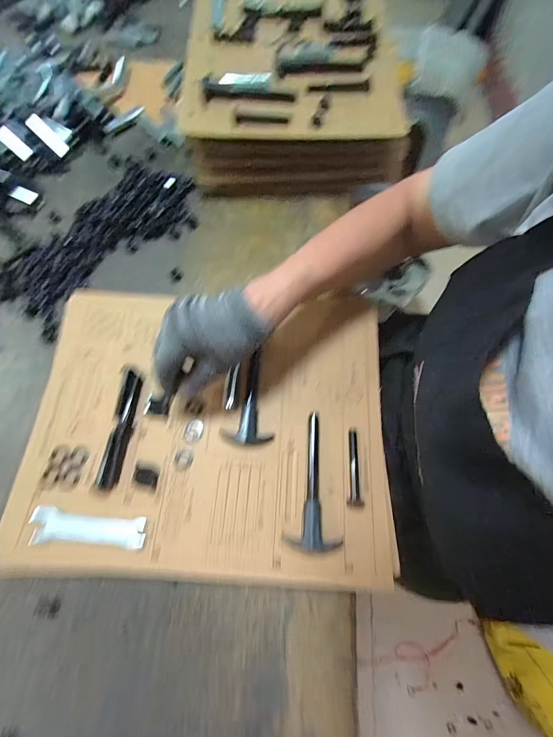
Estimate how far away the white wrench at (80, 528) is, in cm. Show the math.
Edge pixels: (28, 523), (144, 530)
Actual size across the line of sight ≈ 11.3 cm
Size in pixels = √((144 - 28)² + (530 - 523)²) = 116 px
Focal length ≈ 330 px
Depth = focal length × actual size / size in pixels = 330 × 11.3 / 116 = 32.1 cm
